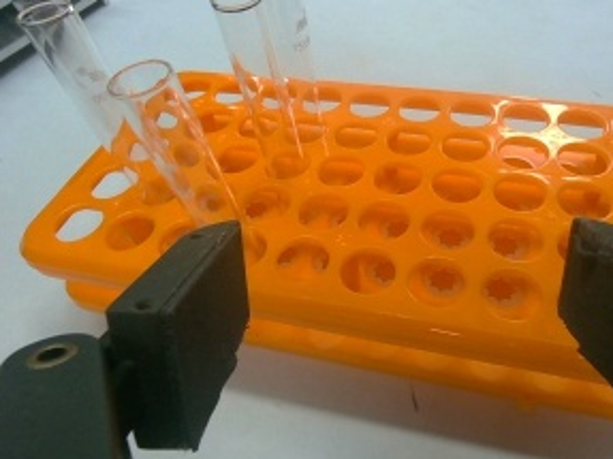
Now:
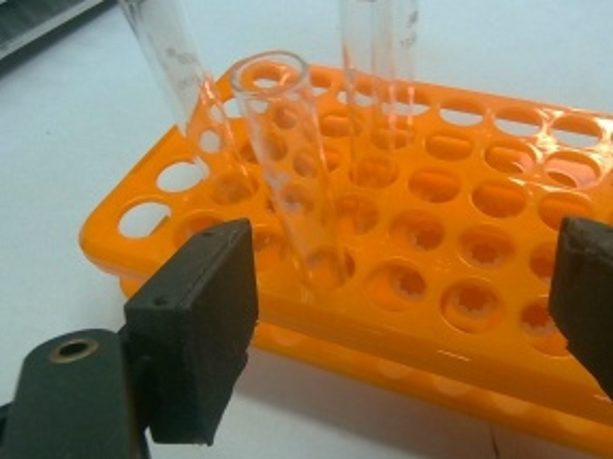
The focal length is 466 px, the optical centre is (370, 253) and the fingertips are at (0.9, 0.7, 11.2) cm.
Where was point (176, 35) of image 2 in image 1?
[84, 55]
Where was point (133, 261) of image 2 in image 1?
[70, 262]
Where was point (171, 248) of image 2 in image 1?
[111, 249]
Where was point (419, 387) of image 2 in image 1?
[349, 354]
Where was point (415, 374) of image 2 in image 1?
[351, 343]
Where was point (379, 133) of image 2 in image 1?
[288, 131]
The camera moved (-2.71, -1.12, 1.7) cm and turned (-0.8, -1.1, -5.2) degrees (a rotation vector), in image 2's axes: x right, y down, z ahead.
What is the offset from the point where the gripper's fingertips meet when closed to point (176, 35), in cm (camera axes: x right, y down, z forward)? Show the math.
Match in image 1: (84, 55)
Lens distortion: small
Without the rotation = (84, 55) rotated by (0.8, 1.1, 5.2) degrees = (114, 25)
Shift in x = 114 - 176 = -62 px
Pixels from centre = 114 - 370 = -256 px
Depth = (focal length × move right - pixels from centre × move ahead) / shift = (466 × (-2.71) - (-256) × 1.7) / (-62) = (-1262.86 - (-435.2)) / (-62) = -827.66 / (-62) = 13.3 cm
Right of the camera = (x - centre x) × depth / focal length = (176 - 370) × 13.3 / 466 = -5.5 cm
Down from the camera = (y - centre y) × depth / focal length = (35 - 253) × 13.3 / 466 = -6.2 cm
From the fingertips = (right, down, depth) - fingertips = (-5.5, -6.2, 13.3) - (0.9, 0.7, 11.2) = (-6.4, -6.9, 2.1) cm
Between the fingers? no
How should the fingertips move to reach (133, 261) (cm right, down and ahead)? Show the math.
Match in image 1: (70, 262)
Lens distortion: small
Without the rotation = (70, 262) rotated by (0.8, 1.1, 5.2) degrees = (83, 229)
Shift in x = 83 - 133 = -50 px
Pixels from centre = 83 - 370 = -287 px
Depth = (focal length × move right - pixels from centre × move ahead) / shift = (466 × (-2.71) - (-287) × 1.7) / (-50) = (-1262.86 - (-487.9)) / (-50) = -774.96 / (-50) = 15.5 cm
Right of the camera = (x - centre x) × depth / focal length = (133 - 370) × 15.5 / 466 = -7.9 cm
Down from the camera = (y - centre y) × depth / focal length = (261 - 253) × 15.5 / 466 = 0.3 cm
From the fingertips = (right, down, depth) - fingertips = (-7.9, 0.3, 15.5) - (0.9, 0.7, 11.2) = (-8.8, -0.4, 4.3) cm
Between the fingers? no
